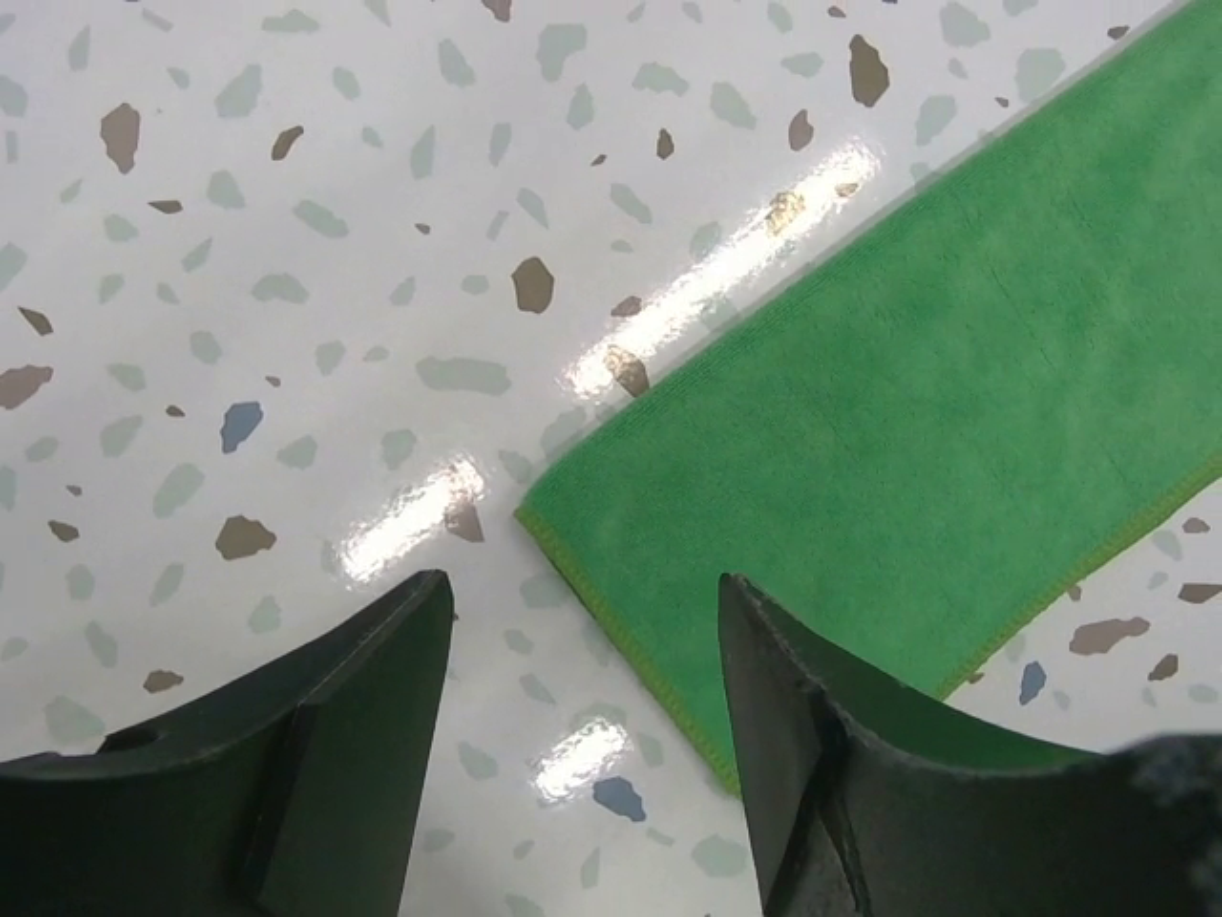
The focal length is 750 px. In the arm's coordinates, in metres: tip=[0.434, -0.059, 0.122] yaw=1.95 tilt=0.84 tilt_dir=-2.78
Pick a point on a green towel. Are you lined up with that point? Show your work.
Green towel: at (974, 405)
Going straight down, the gripper lands at: (588, 536)
Offset right in the picture ≈ 0.136 m
Offset up in the picture ≈ 0.046 m
Picture right, in the arm's axes = (cos(yaw), sin(yaw)) = (cos(1.95), sin(1.95)) = (-0.370, 0.929)
Picture up, in the arm's axes = (-sin(yaw), cos(yaw)) = (-0.929, -0.370)
Move = offset right × picture right + offset up × picture up = 0.136 × (-0.370, 0.929) + 0.046 × (-0.929, -0.370) = (-0.093, 0.109) m
Target = tip + move = (0.434, -0.059) + (-0.093, 0.109) = (0.341, 0.050) m
Distance to move = √((-0.093)² + 0.109²) = 0.143 m
Lined up (within 0.02 m)? 0.143 ≥ 0.02, so no
